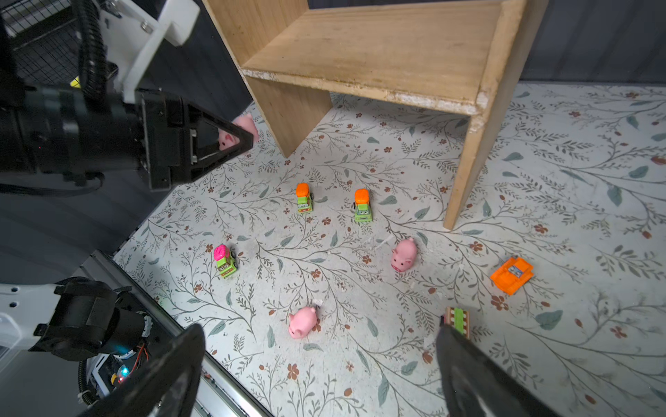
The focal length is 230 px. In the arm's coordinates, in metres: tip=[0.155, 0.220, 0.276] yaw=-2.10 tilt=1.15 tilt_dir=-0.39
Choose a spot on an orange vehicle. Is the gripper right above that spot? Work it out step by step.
Orange vehicle: pixel (511, 275)
Spot straight below the gripper: (378, 379)
Offset right in the image ≈ 0.185 m
Offset up in the image ≈ 0.096 m
Image right, in the arm's axes = (cos(yaw), sin(yaw)) = (cos(-2.10), sin(-2.10)) = (-0.505, -0.863)
Image up, in the arm's axes = (-sin(yaw), cos(yaw)) = (0.863, -0.505)
Move = offset right × image right + offset up × image up = 0.185 × (-0.505, -0.863) + 0.096 × (0.863, -0.505) = (-0.011, -0.208) m
New position = tip + move = (0.155, 0.220) + (-0.011, -0.208) = (0.144, 0.012) m
Distance to move = √((-0.011)² + (-0.208)²) = 0.208 m
Lined up (within 0.02 m)? 0.208 ≥ 0.02, so no
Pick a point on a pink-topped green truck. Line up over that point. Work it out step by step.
Pink-topped green truck: pixel (225, 261)
Spot straight below the gripper: (378, 379)
Offset right in the image ≈ -0.245 m
Offset up in the image ≈ 0.168 m
Image right, in the arm's axes = (cos(yaw), sin(yaw)) = (cos(-2.10), sin(-2.10)) = (-0.505, -0.863)
Image up, in the arm's axes = (-sin(yaw), cos(yaw)) = (0.863, -0.505)
Move = offset right × image right + offset up × image up = -0.245 × (-0.505, -0.863) + 0.168 × (0.863, -0.505) = (0.269, 0.127) m
New position = tip + move = (0.155, 0.220) + (0.269, 0.127) = (0.424, 0.347) m
Distance to move = √(0.269² + 0.127²) = 0.297 m
Lined up before the move (within 0.02 m)? 0.297 ≥ 0.02, so no
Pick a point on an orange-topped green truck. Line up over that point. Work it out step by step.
Orange-topped green truck: pixel (304, 198)
Spot straight below the gripper: (378, 379)
Offset right in the image ≈ -0.097 m
Offset up in the image ≈ 0.270 m
Image right, in the arm's axes = (cos(yaw), sin(yaw)) = (cos(-2.10), sin(-2.10)) = (-0.505, -0.863)
Image up, in the arm's axes = (-sin(yaw), cos(yaw)) = (0.863, -0.505)
Move = offset right × image right + offset up × image up = -0.097 × (-0.505, -0.863) + 0.270 × (0.863, -0.505) = (0.282, -0.053) m
New position = tip + move = (0.155, 0.220) + (0.282, -0.053) = (0.437, 0.167) m
Distance to move = √(0.282² + (-0.053)²) = 0.287 m
Lined up before the move (within 0.02 m)? 0.287 ≥ 0.02, so no
